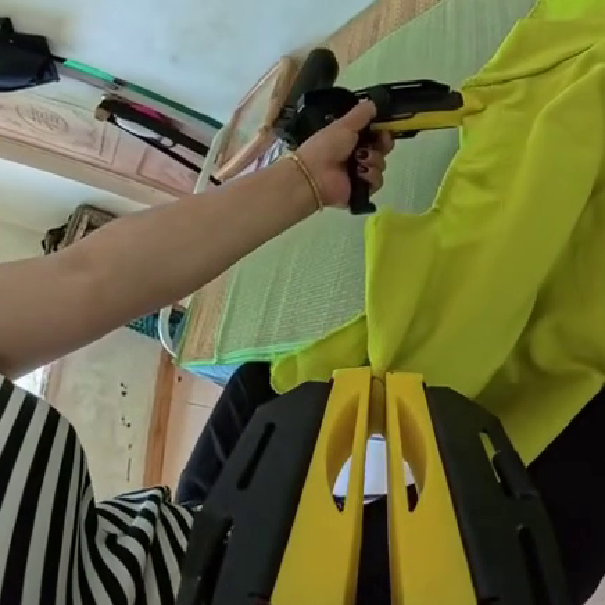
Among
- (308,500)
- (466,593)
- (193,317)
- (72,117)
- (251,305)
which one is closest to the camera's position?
(466,593)

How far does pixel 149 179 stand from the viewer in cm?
215.0

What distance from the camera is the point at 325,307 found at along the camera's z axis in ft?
1.914

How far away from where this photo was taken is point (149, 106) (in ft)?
4.663

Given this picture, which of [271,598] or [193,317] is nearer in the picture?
[271,598]

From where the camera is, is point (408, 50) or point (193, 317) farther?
point (193, 317)

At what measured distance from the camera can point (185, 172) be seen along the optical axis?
1.994m

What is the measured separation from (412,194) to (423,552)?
0.504 metres

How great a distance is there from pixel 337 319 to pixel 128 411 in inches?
118.97

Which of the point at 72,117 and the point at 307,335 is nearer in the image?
the point at 307,335

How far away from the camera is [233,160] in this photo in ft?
3.843

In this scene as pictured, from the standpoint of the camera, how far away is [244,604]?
5.1 centimetres

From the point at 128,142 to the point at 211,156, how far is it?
27.73 inches

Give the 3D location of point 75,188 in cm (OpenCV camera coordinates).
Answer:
(-139.2, -74.1, 218.7)

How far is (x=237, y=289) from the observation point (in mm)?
931

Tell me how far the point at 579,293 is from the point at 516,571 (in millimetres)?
266

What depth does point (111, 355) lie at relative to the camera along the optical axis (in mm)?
2969

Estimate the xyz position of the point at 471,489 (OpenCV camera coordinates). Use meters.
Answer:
(0.034, 0.038, 0.068)

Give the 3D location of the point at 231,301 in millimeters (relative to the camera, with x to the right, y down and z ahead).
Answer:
(-173, -5, 948)

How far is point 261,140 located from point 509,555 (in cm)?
114.0

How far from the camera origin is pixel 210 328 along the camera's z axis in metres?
1.014

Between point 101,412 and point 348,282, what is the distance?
3.039 meters

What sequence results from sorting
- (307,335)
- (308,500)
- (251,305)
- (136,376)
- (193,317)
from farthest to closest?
(136,376)
(193,317)
(251,305)
(307,335)
(308,500)
